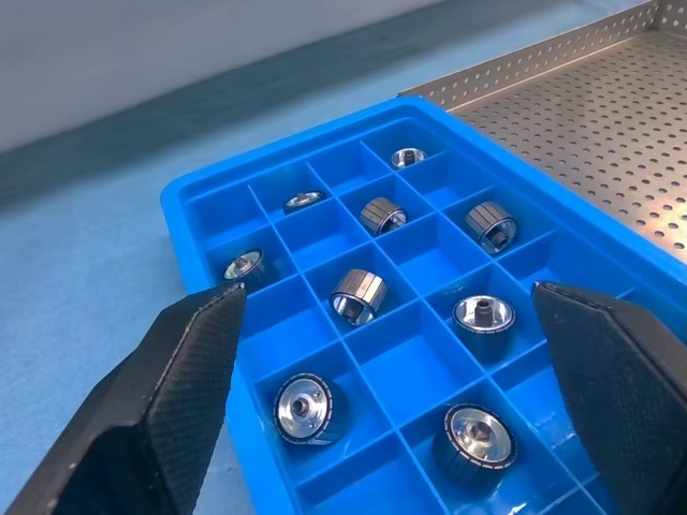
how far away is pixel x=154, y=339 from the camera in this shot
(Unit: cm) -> 7.2 centimeters
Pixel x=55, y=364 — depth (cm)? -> 28.5 centimeters
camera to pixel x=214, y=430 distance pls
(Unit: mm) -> 81 millimeters
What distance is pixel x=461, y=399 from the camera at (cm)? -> 20.5 centimeters
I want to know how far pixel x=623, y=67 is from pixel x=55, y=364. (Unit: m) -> 0.623 meters
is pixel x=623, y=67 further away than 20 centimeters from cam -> yes
